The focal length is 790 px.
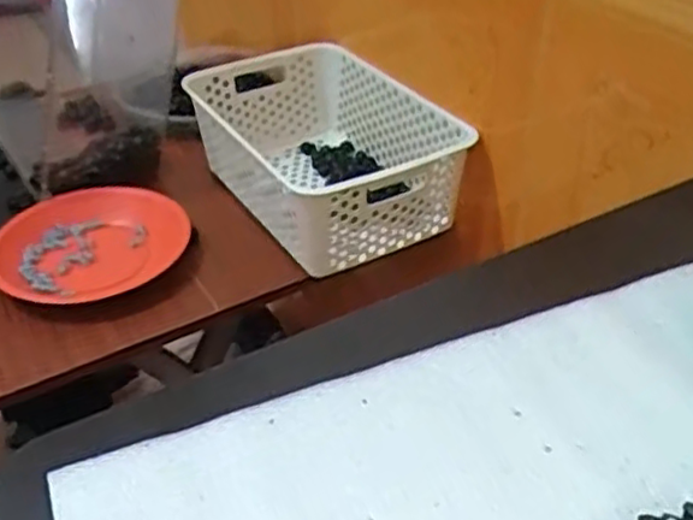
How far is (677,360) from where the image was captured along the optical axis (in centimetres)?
37.9

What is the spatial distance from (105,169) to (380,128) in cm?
33.7

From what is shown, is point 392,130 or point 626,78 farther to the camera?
point 392,130

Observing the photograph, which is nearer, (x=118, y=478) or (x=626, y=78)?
(x=118, y=478)

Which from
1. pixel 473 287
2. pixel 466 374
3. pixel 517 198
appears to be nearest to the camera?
pixel 466 374

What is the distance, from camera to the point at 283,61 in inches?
39.59

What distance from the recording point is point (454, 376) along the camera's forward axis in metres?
0.372

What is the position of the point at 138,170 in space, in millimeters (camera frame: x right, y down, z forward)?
(-255, -110, 975)

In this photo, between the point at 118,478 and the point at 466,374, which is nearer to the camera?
the point at 118,478

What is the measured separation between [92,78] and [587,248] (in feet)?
3.238

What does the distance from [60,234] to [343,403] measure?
1.969 ft

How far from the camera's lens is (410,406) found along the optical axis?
1.174 ft

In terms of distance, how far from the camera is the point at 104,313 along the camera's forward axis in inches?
29.89

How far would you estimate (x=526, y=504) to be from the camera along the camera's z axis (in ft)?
1.043

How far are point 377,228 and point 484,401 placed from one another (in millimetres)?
452

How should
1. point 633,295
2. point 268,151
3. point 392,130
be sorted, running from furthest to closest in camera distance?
point 268,151 > point 392,130 > point 633,295

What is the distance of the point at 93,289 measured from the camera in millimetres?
791

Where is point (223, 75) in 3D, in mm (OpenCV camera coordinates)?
(-153, -229, 984)

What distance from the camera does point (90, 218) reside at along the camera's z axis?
35.05 inches

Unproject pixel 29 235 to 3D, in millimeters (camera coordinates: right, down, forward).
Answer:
(-337, -26, 842)

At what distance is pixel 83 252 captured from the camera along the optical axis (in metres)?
0.851

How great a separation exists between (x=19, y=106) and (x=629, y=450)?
102.9cm

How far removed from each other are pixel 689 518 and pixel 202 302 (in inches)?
21.62
